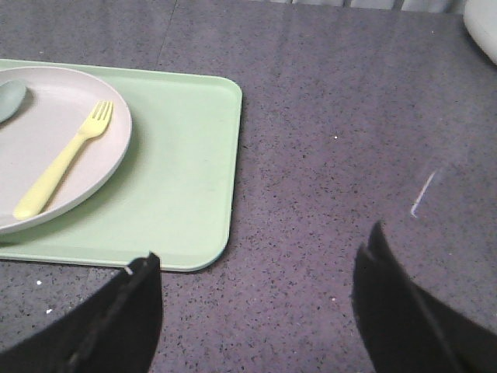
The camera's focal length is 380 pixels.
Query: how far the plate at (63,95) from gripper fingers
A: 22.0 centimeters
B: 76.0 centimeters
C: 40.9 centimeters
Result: C
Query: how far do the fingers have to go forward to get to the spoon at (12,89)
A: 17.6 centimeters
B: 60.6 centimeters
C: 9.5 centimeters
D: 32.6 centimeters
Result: D
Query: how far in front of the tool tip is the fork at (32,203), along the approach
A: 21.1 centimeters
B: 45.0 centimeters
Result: A
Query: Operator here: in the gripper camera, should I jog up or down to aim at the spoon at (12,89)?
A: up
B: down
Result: A
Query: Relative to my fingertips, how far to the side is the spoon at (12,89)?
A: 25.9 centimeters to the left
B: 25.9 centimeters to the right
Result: A
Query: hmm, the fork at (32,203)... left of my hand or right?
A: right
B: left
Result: B
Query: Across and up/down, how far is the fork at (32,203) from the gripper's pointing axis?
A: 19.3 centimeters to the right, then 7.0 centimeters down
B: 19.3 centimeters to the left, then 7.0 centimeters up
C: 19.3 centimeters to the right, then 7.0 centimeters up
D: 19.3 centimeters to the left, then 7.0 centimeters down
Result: D
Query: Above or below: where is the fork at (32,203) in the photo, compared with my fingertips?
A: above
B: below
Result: A
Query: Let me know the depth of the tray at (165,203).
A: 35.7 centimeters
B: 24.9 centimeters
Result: A
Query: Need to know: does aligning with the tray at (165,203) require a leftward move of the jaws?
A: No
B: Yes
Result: B
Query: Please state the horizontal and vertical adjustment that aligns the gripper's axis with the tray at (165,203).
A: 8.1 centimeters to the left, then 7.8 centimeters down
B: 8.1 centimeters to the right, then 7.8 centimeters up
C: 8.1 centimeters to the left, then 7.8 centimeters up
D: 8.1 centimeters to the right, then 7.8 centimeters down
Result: A
